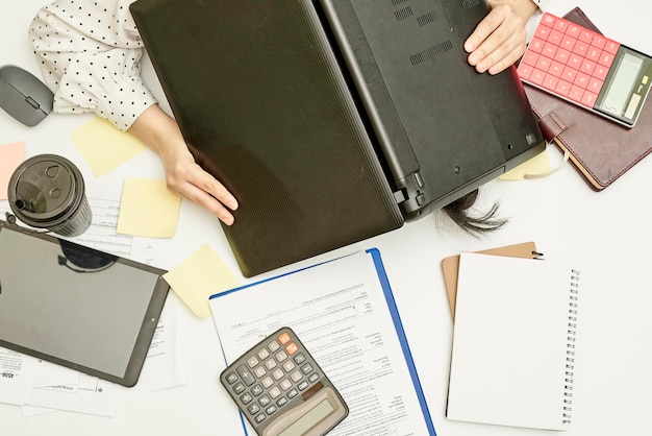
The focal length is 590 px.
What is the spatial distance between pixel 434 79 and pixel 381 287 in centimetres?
29

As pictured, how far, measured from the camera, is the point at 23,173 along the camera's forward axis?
716mm

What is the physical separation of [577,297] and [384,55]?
43 centimetres

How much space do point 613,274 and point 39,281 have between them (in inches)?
30.3

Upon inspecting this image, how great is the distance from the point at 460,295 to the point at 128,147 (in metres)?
0.50

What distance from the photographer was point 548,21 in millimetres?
818

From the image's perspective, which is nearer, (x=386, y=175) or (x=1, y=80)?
(x=386, y=175)

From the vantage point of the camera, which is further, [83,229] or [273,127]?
[83,229]

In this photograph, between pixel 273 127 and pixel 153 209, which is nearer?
pixel 273 127

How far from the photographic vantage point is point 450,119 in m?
0.64

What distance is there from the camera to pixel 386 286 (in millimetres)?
798

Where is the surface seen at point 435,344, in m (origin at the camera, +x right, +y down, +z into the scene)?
(0.15, 0.17, 0.79)

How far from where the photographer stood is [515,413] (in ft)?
2.53

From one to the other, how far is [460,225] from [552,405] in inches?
10.3

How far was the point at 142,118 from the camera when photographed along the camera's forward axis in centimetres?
80

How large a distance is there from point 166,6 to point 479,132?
0.39 meters

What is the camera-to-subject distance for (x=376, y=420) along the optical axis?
776 mm

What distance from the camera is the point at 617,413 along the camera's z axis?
79 cm

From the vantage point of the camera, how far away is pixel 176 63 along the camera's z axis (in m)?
0.70

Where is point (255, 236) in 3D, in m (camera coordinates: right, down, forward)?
(-0.09, 0.02, 0.74)

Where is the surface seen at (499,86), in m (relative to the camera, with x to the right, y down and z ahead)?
(0.20, -0.15, 0.69)
